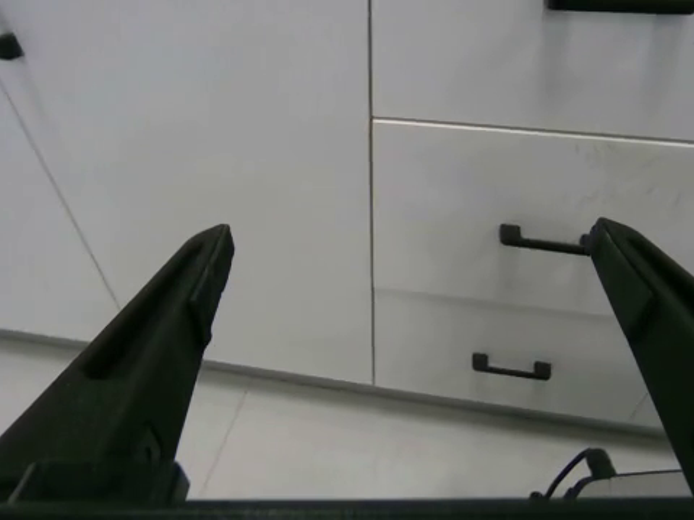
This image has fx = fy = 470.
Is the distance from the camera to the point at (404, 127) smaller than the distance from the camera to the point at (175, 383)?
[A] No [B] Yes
[A]
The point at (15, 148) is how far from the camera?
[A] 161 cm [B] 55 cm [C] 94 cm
[B]
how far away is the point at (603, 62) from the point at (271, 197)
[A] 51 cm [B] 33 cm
[B]
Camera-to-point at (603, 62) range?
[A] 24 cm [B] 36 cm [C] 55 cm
[B]
